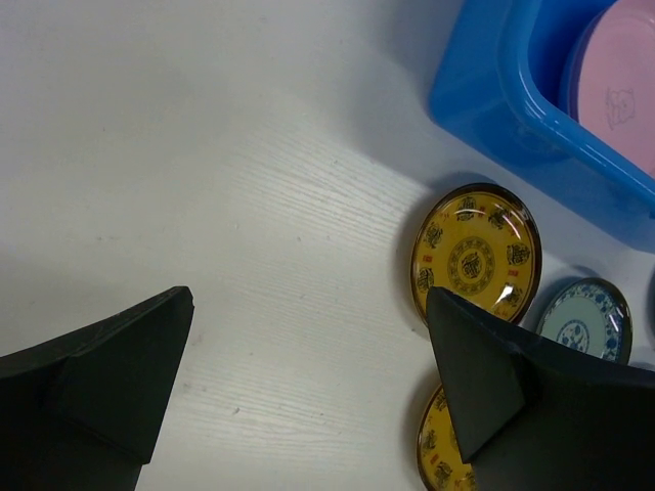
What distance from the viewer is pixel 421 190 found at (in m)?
0.347

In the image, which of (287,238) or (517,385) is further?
(287,238)

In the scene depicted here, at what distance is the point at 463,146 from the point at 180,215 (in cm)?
24.9

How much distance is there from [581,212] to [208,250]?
1.199 feet

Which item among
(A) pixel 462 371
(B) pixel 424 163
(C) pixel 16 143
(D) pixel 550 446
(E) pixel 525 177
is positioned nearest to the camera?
(D) pixel 550 446

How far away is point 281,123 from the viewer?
29.7cm

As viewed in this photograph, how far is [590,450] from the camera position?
2.45 inches

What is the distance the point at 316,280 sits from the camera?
1.035ft

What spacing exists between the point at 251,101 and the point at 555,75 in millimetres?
304

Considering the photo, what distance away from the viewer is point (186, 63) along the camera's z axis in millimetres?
270

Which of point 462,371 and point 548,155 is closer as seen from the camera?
point 462,371

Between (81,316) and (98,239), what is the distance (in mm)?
51

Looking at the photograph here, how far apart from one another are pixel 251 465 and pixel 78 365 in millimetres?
268

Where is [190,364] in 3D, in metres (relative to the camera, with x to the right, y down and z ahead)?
(-0.099, 0.081, 0.284)

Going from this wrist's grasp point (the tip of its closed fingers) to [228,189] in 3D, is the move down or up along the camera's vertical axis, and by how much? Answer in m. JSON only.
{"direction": "up", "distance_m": 0.060}

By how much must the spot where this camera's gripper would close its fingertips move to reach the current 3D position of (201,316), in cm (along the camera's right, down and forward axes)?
(-8.6, 3.0, 13.5)

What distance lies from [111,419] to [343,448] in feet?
0.927

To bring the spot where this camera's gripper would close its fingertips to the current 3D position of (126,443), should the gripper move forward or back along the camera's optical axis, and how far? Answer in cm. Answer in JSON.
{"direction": "back", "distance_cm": 5.1}

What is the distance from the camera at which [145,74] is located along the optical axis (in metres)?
0.261

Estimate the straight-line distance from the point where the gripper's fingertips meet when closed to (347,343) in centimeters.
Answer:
19.1

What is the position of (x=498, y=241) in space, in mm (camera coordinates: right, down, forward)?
(159, -9, 376)

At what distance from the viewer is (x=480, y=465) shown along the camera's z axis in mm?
100

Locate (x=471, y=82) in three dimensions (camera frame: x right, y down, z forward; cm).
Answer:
(9.7, -11.6, 27.4)

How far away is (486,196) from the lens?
1.182 feet

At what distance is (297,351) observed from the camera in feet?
1.029

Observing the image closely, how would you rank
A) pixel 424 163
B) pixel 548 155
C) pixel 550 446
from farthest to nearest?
1. pixel 424 163
2. pixel 548 155
3. pixel 550 446

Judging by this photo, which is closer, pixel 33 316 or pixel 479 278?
pixel 33 316
